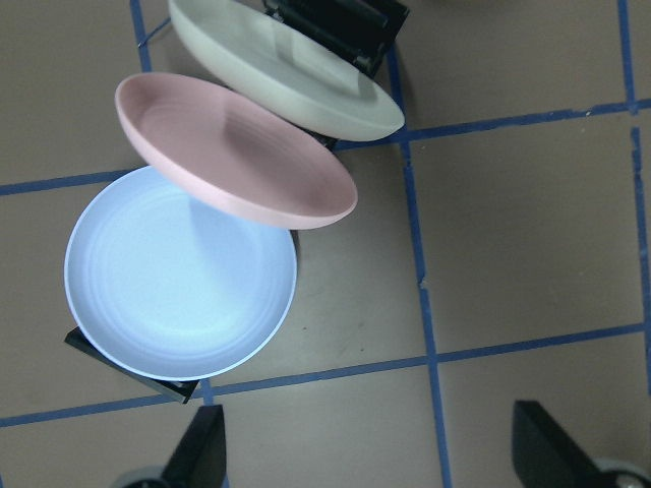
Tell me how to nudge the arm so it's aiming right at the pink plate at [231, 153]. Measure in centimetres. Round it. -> left 9 and up 11
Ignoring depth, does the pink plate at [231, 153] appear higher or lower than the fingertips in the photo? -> higher
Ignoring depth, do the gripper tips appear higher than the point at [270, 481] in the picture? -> yes
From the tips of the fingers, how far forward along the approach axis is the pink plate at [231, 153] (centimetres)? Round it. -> 23
